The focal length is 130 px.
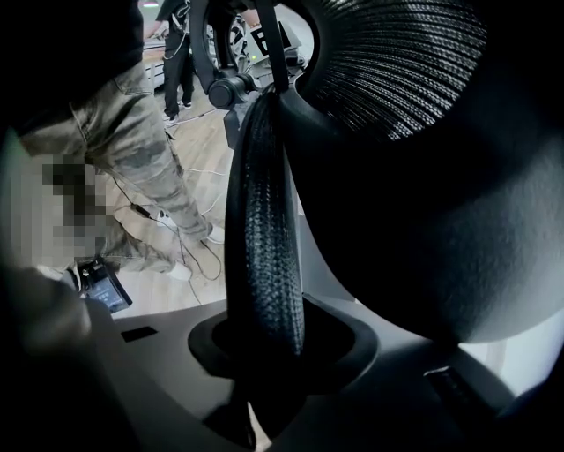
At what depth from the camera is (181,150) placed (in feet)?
3.416

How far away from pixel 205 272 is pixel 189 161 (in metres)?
1.029

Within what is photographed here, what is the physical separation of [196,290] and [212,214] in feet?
1.840

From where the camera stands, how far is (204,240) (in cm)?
85.6

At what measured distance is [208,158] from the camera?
114.7 centimetres

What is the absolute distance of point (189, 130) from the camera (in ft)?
3.878

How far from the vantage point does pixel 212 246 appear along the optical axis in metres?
0.867

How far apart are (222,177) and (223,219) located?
42.7 cm

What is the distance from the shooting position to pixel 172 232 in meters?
0.771

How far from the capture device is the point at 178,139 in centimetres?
107.5

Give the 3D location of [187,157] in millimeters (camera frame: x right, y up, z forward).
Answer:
(-925, 652, 1043)

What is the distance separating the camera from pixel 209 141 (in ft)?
4.069

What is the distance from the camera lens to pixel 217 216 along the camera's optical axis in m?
0.968

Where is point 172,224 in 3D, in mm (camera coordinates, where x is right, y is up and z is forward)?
(-778, 3, 779)

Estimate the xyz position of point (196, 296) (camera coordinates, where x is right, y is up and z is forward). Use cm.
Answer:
(-53.9, -44.5, 69.2)
